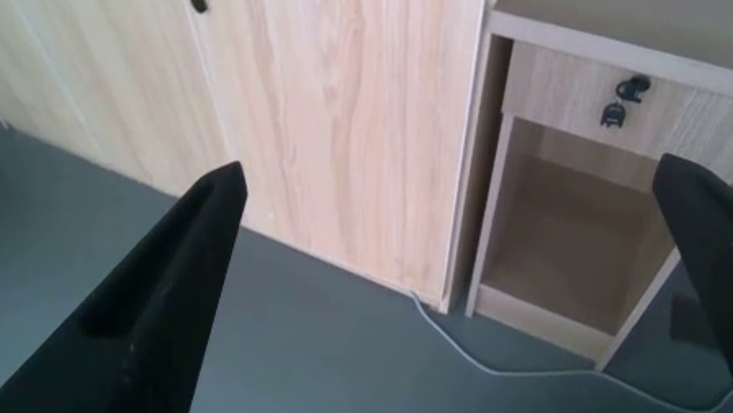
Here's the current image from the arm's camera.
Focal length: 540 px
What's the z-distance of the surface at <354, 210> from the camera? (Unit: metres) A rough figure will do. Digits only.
0.96
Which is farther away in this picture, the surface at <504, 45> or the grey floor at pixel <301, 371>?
grey floor at pixel <301, 371>
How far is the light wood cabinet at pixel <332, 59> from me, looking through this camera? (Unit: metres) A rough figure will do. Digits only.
0.74
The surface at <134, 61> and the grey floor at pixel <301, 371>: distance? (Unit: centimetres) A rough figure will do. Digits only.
66
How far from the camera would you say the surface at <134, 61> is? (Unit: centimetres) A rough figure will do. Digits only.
98
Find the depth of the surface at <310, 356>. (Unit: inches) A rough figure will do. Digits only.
43
